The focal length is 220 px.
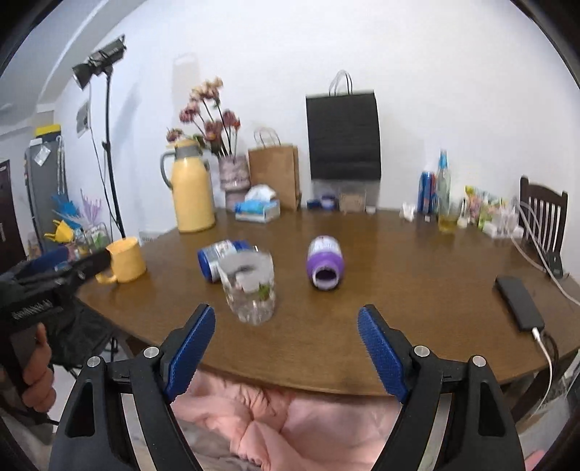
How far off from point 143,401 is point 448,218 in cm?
74.4

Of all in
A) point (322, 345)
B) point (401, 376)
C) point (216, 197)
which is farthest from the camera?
point (216, 197)

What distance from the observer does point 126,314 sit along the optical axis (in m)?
0.312

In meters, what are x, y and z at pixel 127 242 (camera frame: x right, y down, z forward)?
(-0.396, -0.010, 0.452)

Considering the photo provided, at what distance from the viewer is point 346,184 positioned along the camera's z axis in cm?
76.4

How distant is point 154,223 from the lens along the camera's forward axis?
1273 millimetres

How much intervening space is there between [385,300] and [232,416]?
288 millimetres

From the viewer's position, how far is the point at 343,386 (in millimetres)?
196

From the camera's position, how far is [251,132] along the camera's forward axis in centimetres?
88.3

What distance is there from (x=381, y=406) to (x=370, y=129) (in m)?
0.745

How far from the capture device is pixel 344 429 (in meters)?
0.187

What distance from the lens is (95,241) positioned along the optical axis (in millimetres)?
1308

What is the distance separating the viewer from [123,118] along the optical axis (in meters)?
1.028

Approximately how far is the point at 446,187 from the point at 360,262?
0.596 meters

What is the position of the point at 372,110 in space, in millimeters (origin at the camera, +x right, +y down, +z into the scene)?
(286, -454, 606)

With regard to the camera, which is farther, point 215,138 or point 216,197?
point 216,197

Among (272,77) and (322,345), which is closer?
(322,345)

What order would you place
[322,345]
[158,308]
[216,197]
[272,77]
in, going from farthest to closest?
[216,197]
[272,77]
[158,308]
[322,345]

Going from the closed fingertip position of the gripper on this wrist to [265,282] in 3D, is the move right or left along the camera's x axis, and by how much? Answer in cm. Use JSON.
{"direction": "left", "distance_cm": 2.7}

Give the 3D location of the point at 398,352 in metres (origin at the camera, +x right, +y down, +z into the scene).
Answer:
(0.045, 0.043, 0.075)

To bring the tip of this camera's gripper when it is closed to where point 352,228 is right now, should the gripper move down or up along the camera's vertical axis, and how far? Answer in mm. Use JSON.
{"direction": "up", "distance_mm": 89}

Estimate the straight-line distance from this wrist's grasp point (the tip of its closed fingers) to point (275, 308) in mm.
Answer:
211

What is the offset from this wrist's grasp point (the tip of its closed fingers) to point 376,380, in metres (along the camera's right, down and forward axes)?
(0.096, 0.109, 0.066)

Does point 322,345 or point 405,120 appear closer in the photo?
point 322,345

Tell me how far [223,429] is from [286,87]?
1.064 metres

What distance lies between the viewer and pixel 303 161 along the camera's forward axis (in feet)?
2.884

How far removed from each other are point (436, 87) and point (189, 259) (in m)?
1.075
